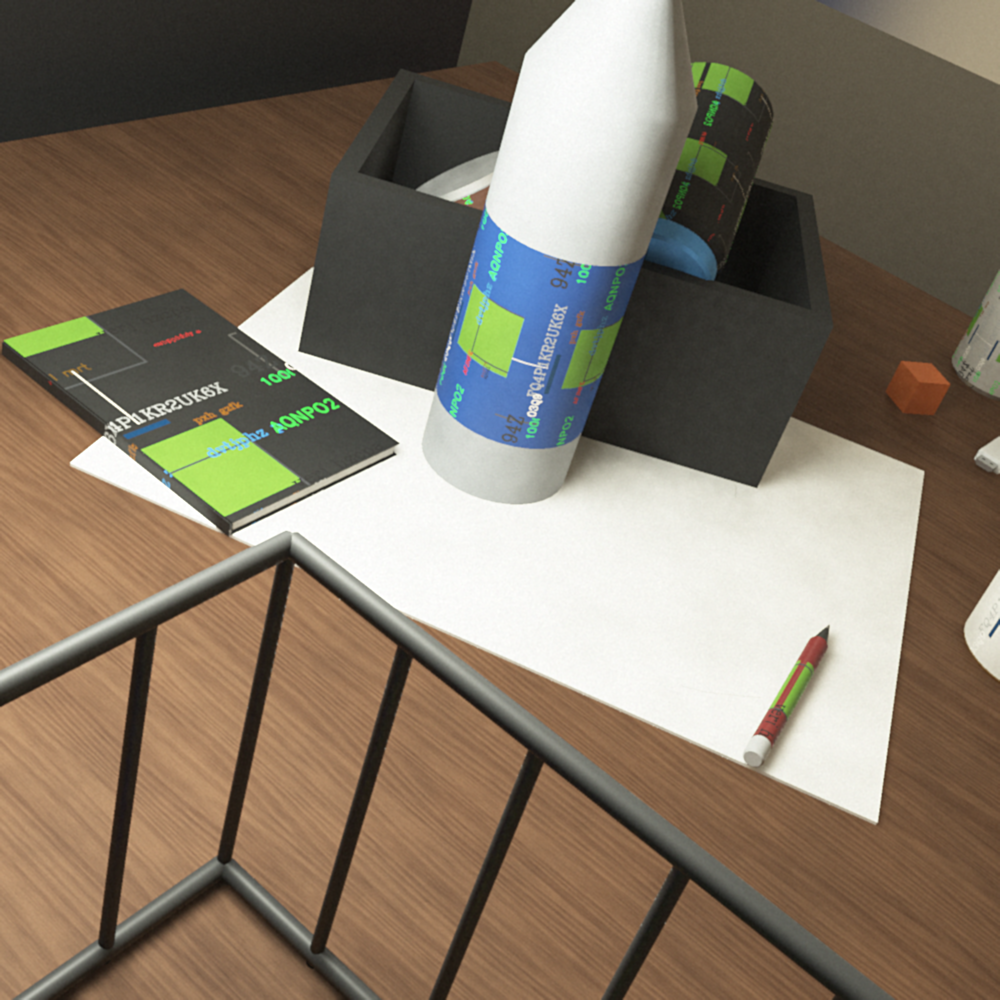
In terms of depth, which comes first from the camera: the cube located at (917,388) or the book located at (202,407)?

The book.

Camera-to-pen located at (786,700) range?

65.1 centimetres.

Give me the depth of pixel (299,128).

108.2 centimetres.

nearer the camera? pixel (347,4) or pixel (369,137)

Pixel (369,137).

delta depth pixel (81,206) vs pixel (527,342)?

21.1 centimetres.

So how far away from us is pixel (472,93) in this picture?

89.9 centimetres.

In this picture, how far from the camera is pixel (306,262)?

90.6 centimetres.

